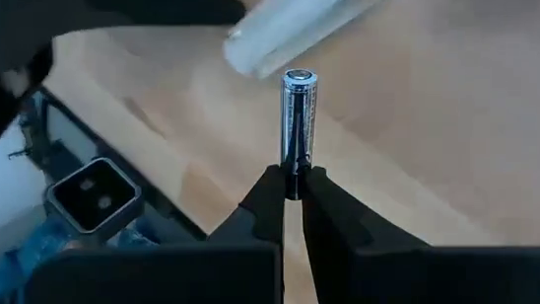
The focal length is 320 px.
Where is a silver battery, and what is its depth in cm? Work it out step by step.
Pixel: (299, 80)
Edge pixels: (295, 161), (300, 69)
Size in pixels = sqrt((300 - 295)^2 + (161 - 69)^2) = 92 px
Real size ≈ 2.8 cm
Depth = focal length * real size / size in pixels = 320 * 2.8 / 92 = 9.7 cm
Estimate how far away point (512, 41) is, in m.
0.082
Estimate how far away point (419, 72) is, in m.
0.098
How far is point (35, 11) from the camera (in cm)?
9.4
